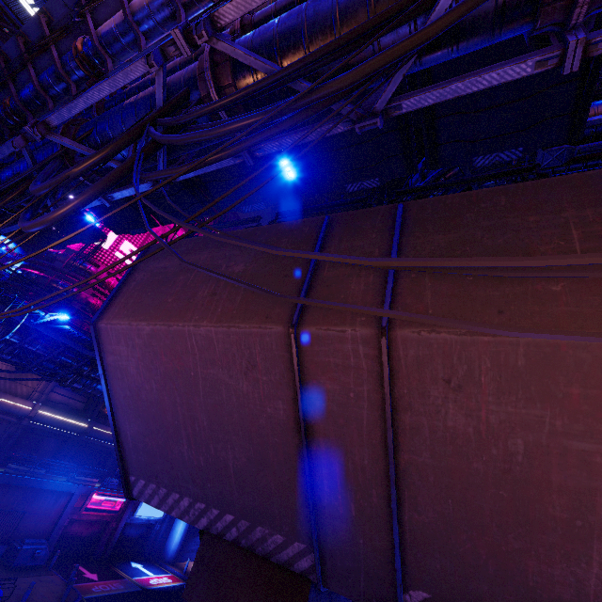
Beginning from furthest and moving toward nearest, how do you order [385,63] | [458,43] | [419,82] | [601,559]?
[419,82] > [458,43] > [601,559] > [385,63]

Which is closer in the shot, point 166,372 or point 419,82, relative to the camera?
point 166,372

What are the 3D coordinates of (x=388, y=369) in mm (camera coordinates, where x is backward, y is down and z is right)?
(-4180, 947, 1221)

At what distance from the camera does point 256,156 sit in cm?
605

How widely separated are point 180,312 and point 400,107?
17.9 ft

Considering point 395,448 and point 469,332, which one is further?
point 395,448

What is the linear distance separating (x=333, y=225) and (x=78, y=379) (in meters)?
20.9

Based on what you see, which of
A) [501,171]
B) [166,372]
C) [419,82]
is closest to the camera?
[501,171]

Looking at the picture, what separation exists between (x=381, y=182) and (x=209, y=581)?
1246 cm

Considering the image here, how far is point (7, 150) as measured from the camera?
7.83m

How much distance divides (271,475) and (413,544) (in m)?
2.52

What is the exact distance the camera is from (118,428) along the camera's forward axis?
788cm

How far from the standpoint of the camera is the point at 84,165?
18.0 feet

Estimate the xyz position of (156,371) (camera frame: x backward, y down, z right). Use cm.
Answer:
(-669, 156, -321)

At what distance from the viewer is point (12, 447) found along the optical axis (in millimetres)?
24719

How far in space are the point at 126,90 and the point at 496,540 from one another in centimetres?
1162

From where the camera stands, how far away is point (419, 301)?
13.8ft

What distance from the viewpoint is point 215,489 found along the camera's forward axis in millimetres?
6441

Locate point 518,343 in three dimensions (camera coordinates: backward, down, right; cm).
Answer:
(-344, 49, 249)

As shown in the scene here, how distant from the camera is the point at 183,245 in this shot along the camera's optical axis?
26.3 feet

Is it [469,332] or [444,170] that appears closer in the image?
[469,332]

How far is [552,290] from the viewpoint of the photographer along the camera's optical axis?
3.57m

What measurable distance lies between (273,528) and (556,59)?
28.1 ft
